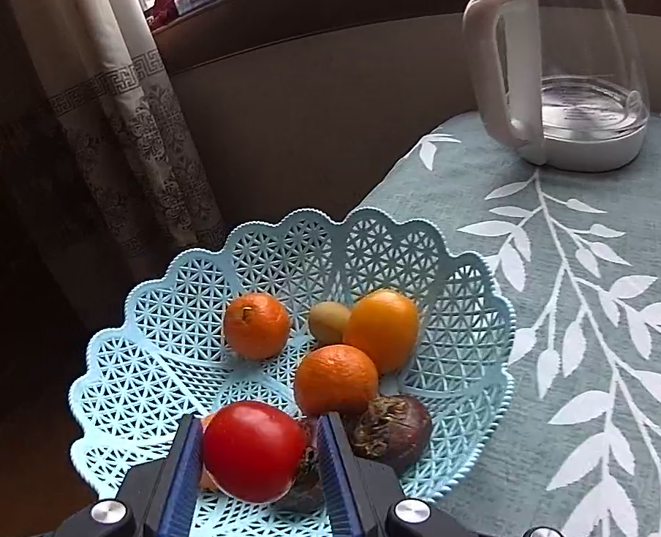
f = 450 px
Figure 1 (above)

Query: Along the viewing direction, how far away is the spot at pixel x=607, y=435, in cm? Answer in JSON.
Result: {"value_cm": 18}
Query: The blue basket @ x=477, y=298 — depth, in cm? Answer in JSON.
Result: {"value_cm": 22}
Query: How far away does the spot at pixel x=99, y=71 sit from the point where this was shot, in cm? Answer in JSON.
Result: {"value_cm": 77}
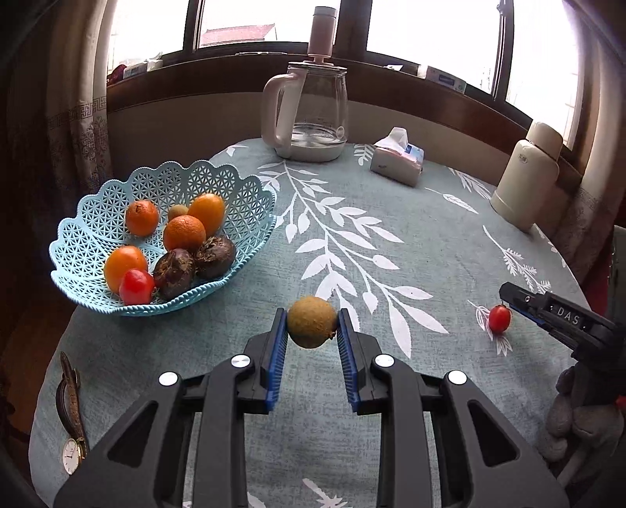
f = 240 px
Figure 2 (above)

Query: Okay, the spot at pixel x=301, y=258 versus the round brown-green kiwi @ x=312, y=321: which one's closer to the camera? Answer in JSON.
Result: {"value": "round brown-green kiwi @ x=312, y=321"}
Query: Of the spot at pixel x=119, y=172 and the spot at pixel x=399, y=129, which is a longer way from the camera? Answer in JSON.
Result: {"value": "spot at pixel x=119, y=172"}
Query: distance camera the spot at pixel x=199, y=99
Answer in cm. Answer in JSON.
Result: {"value_cm": 54}
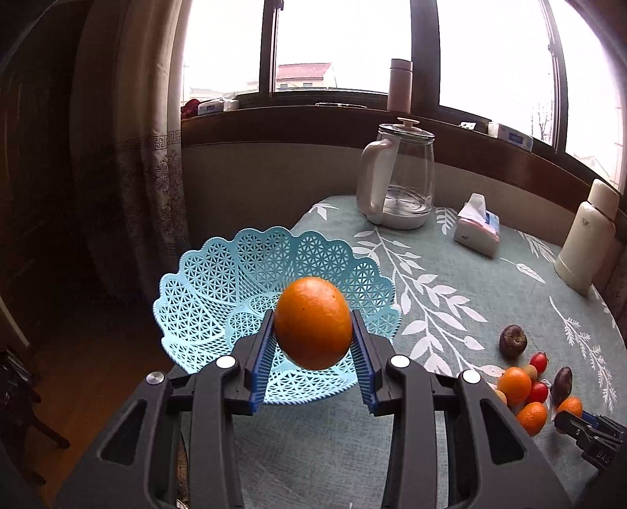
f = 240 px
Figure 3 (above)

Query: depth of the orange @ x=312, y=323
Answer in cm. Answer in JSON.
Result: {"value_cm": 9}
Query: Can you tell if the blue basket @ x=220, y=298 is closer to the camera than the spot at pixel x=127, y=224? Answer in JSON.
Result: {"value": true}
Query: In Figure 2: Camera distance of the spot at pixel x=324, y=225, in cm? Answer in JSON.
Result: {"value_cm": 28}
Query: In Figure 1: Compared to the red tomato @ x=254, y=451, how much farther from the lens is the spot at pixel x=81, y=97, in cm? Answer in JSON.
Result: {"value_cm": 74}
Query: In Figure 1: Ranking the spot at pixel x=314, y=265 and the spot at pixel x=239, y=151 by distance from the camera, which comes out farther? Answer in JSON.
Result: {"value": "spot at pixel x=239, y=151"}
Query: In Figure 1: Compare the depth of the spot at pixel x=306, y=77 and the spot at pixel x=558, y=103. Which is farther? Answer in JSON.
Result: {"value": "spot at pixel x=306, y=77"}
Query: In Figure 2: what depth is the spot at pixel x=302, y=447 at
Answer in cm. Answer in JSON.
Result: {"value_cm": 11}
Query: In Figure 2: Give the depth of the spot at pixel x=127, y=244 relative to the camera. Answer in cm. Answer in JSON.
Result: {"value_cm": 20}
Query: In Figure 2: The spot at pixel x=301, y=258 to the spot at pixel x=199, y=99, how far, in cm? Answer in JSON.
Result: {"value_cm": 64}
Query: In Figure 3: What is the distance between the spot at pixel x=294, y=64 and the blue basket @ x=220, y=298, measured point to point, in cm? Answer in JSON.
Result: {"value_cm": 85}
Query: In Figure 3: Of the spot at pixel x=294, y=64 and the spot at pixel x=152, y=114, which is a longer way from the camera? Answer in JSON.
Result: {"value": "spot at pixel x=294, y=64"}
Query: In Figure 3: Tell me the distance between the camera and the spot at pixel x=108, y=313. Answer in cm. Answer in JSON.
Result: {"value_cm": 106}
